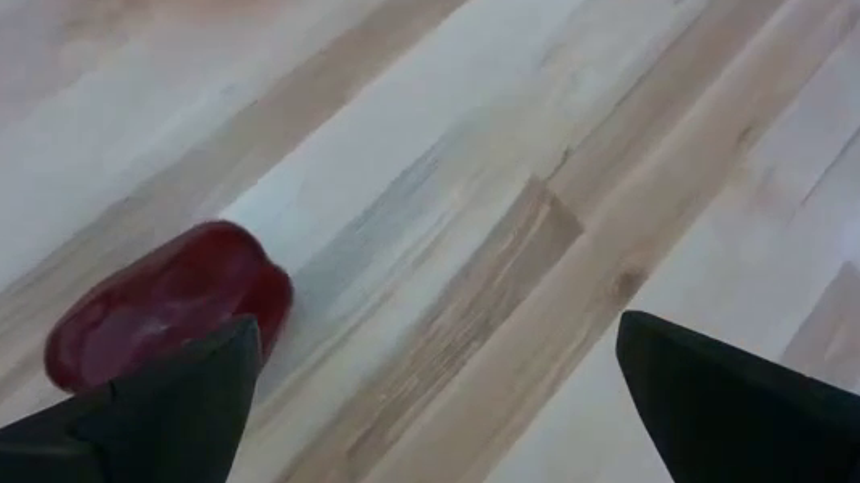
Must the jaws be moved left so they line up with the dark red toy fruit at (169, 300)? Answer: yes
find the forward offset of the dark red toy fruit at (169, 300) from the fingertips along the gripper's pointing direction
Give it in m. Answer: 0.065 m
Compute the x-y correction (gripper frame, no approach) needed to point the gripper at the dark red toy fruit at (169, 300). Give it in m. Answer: left 0.086 m and down 0.023 m
